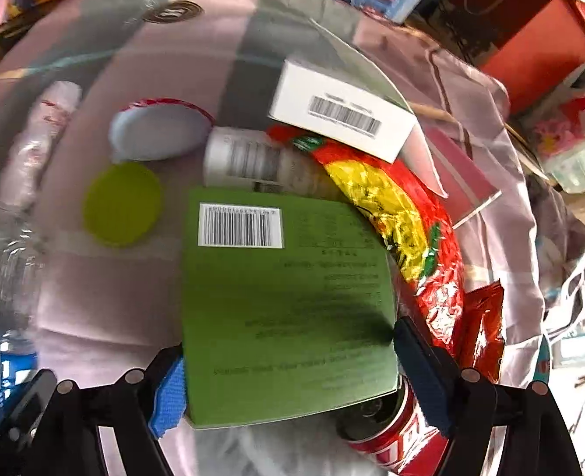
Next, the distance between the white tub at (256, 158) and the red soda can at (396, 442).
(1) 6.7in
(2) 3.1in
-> 1
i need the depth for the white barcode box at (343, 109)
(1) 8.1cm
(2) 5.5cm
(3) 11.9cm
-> 3
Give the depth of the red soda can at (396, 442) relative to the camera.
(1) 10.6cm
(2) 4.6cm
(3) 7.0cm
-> 1
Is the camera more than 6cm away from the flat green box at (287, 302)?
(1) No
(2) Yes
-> 2
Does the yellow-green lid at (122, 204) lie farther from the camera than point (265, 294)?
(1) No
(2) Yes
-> 2
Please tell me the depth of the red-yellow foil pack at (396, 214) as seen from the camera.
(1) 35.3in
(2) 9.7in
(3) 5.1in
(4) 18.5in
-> 3
